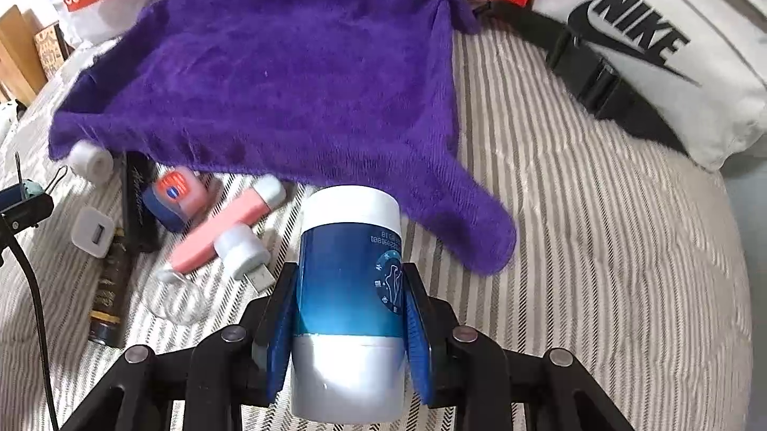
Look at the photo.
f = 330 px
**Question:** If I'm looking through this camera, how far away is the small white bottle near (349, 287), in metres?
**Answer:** 0.089 metres

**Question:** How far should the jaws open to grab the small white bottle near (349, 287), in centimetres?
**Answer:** 3.1 centimetres

